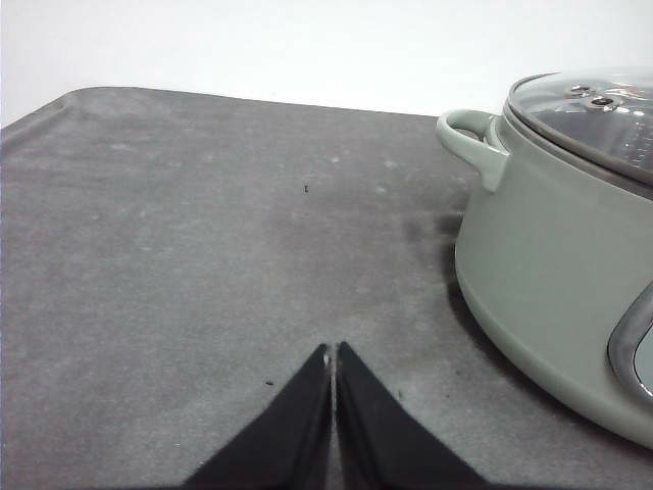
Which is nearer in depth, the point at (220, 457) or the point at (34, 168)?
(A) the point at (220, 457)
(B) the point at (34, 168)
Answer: (A) the point at (220, 457)
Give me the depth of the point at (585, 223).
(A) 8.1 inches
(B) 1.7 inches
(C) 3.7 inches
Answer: (A) 8.1 inches
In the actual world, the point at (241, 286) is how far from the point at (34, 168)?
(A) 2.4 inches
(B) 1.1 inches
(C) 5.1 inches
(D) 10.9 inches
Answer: (D) 10.9 inches
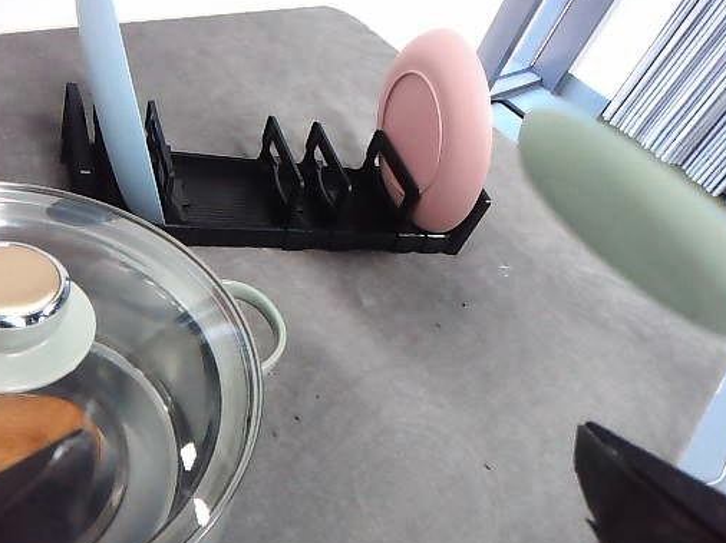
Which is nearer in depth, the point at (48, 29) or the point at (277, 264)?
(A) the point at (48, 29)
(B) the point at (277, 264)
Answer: (B) the point at (277, 264)
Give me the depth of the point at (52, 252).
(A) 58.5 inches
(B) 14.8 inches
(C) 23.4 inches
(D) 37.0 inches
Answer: (B) 14.8 inches
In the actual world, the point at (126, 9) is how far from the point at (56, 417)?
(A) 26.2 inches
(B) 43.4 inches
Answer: (A) 26.2 inches
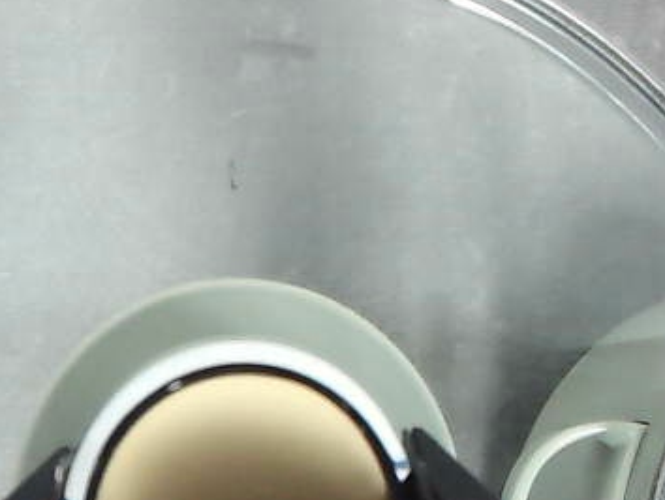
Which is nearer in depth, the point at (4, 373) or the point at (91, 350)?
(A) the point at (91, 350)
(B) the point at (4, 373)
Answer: (A) the point at (91, 350)
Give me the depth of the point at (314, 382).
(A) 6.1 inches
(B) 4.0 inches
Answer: (B) 4.0 inches
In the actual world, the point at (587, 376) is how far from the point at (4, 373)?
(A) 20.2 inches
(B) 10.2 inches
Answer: (B) 10.2 inches
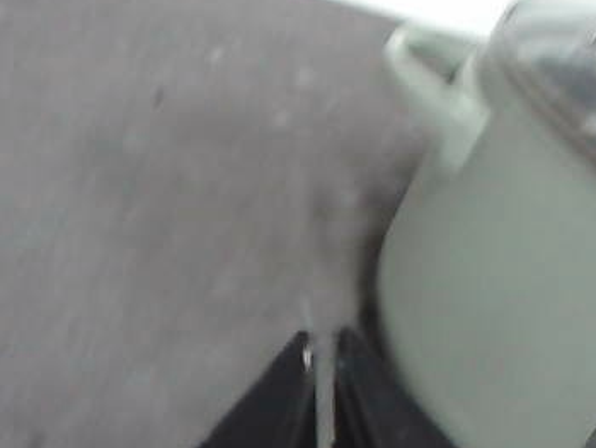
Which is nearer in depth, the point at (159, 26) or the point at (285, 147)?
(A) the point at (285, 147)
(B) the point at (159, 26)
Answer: (A) the point at (285, 147)
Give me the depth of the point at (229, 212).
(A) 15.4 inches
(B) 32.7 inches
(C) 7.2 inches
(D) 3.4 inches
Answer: (A) 15.4 inches
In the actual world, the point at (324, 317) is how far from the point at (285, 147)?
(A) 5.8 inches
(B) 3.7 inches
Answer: (A) 5.8 inches
